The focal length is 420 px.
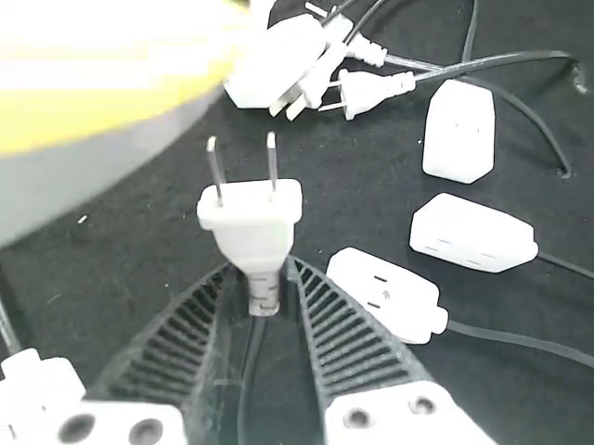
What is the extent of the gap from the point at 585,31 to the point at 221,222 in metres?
0.289

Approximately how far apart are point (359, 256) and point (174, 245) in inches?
3.25

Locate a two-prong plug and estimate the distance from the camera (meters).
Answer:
[251, 216], 0.103 meters

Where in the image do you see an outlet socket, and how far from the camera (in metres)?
(385, 292), 0.180 metres

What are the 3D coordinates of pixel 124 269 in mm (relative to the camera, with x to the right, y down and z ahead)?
(-72, 22, 183)

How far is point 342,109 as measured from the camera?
0.223m

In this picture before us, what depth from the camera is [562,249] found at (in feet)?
0.725

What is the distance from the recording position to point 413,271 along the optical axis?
204 mm

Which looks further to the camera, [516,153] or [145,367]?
[516,153]

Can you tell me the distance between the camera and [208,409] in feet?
0.280

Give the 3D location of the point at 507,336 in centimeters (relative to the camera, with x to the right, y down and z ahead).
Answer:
(9.8, 5.5, 19.3)

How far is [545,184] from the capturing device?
0.231m

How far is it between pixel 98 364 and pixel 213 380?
10.5cm

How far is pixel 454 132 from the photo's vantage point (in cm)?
21.0

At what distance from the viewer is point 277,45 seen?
0.195 metres

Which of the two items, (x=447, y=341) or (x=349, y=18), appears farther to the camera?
(x=349, y=18)

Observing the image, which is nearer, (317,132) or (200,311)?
(200,311)

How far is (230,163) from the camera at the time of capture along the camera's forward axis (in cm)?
20.4

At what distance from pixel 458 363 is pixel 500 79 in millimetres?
163
